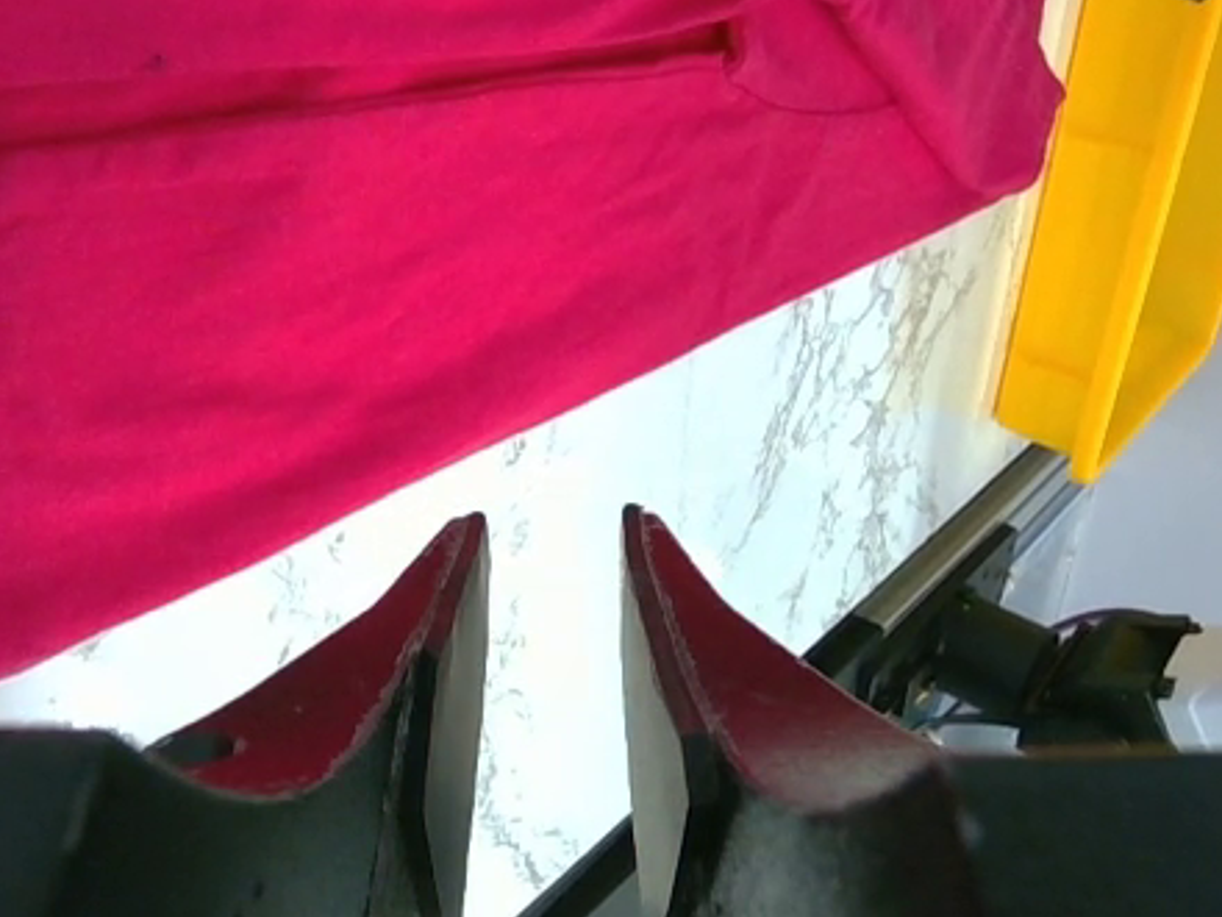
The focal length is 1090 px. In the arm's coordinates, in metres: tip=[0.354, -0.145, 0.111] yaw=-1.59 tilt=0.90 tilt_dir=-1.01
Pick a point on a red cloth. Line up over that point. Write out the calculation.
Red cloth: at (212, 143)
Where the gripper would land: (180, 346)
Error right in the image: about 0.011 m
Error up in the image: about 0.037 m
Image right, in the arm's axes = (cos(yaw), sin(yaw)) = (cos(-1.59), sin(-1.59)) = (-0.019, -1.000)
Image up, in the arm's axes = (-sin(yaw), cos(yaw)) = (1.000, -0.019)
Move = error right * image right + error up * image up = 0.011 * (-0.019, -1.000) + 0.037 * (1.000, -0.019) = (0.037, -0.012) m
Goal = tip + move = (0.354, -0.145) + (0.037, -0.012) = (0.391, -0.157) m
Distance to move = sqrt(0.037^2 + (-0.012)^2) = 0.039 m
Lined up already (within 0.02 m)? 0.039 >= 0.02, so no
